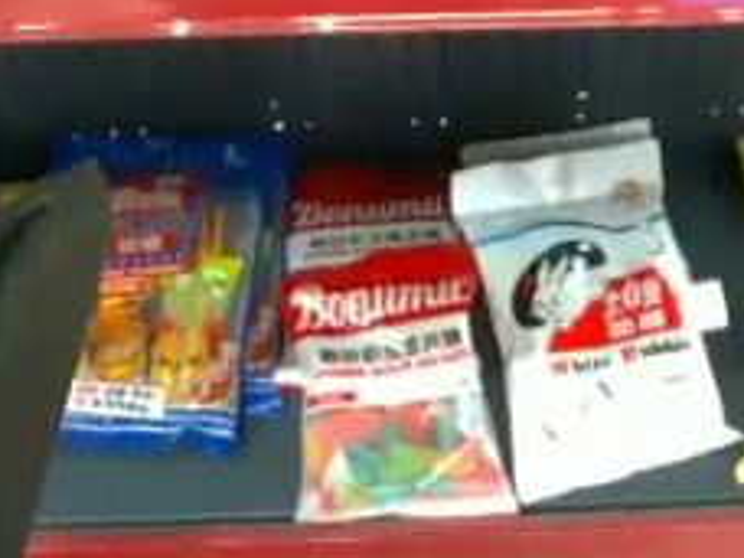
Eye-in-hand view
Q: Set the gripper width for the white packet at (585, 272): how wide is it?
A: 127 mm
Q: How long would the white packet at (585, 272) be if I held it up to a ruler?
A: 207 mm
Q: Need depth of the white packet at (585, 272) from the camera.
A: 667 mm
